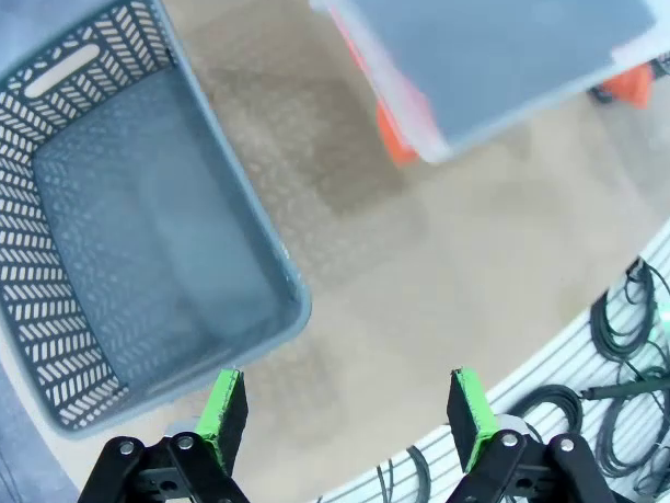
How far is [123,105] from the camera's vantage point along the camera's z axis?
0.369 meters

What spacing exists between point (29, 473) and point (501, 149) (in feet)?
5.654

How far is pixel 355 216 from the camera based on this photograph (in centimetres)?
42.1

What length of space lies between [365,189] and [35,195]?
362mm

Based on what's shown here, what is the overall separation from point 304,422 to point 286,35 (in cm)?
44.0

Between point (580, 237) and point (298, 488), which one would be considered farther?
point (580, 237)

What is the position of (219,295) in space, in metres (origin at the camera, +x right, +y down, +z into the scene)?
(-0.112, 0.042, 0.372)

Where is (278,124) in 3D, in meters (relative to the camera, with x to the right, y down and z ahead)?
(-0.061, -0.138, 0.414)

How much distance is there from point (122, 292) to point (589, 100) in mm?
731

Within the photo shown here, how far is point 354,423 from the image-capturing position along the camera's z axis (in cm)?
39.5

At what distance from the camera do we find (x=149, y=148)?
37.3 centimetres

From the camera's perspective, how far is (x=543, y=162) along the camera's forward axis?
0.495 m

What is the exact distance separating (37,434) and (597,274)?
1.650 meters

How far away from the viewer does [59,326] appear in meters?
0.297

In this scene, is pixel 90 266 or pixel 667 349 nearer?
pixel 90 266

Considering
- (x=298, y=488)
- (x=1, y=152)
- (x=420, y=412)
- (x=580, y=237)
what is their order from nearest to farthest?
(x=1, y=152) → (x=298, y=488) → (x=420, y=412) → (x=580, y=237)

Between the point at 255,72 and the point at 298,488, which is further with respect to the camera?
the point at 255,72

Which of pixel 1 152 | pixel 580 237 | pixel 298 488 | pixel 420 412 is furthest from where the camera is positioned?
pixel 580 237

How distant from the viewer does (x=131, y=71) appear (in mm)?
349

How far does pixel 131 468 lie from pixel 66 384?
0.860 feet

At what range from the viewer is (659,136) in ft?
1.957

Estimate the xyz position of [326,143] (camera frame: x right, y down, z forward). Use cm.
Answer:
(-0.9, -11.8, 42.3)

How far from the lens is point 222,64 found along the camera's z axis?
0.407 m
